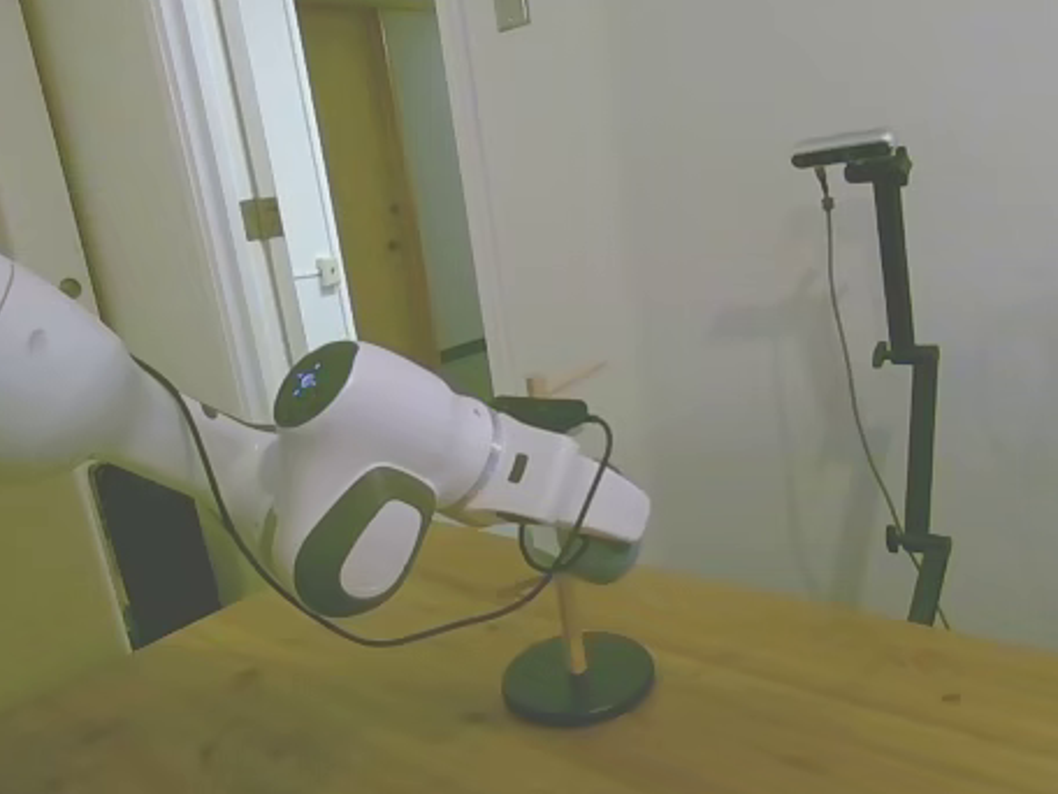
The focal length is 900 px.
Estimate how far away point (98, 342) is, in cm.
47.0
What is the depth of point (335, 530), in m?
0.567
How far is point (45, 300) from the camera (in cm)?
45.1
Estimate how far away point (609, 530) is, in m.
0.647
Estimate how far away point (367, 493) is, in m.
0.573
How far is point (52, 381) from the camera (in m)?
0.443
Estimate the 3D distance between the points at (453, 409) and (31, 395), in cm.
26.0
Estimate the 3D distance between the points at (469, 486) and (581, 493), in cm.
7.9
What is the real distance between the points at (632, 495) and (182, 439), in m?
0.315
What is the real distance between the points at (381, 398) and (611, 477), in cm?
17.7
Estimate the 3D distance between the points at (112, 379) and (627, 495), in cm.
34.8
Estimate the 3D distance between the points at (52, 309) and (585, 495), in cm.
34.9
